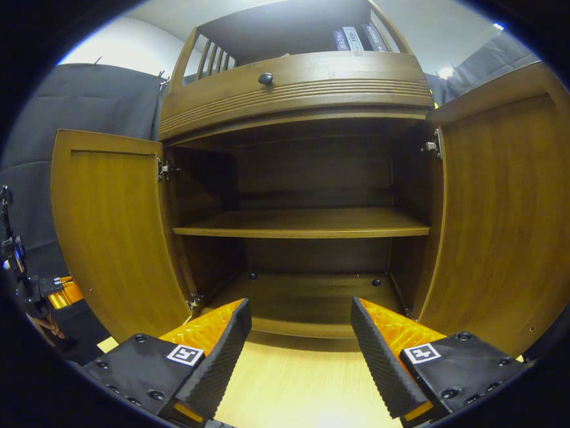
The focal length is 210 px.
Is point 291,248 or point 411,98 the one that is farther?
point 291,248

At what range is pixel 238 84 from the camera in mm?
309

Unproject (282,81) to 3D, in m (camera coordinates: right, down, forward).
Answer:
(-0.010, -0.261, 0.289)

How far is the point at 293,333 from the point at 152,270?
0.367 meters

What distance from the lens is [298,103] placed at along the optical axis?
11.42 inches

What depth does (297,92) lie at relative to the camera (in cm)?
28.7

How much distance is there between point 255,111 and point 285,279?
0.635 m

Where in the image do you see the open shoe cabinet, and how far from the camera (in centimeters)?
(299,89), 28.5 centimeters

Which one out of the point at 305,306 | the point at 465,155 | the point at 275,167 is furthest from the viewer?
the point at 275,167

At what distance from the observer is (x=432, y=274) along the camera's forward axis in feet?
0.900

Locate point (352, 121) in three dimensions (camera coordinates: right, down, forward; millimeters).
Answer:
(120, -192, 325)

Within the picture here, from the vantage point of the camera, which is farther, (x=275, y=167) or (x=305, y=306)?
(x=275, y=167)

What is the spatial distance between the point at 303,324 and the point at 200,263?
340mm

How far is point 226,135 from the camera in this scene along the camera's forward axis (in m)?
0.392

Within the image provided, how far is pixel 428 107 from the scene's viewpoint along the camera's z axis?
237 millimetres

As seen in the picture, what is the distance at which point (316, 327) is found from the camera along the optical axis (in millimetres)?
443

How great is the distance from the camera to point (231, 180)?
2.357 feet

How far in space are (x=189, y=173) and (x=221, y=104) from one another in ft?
0.784
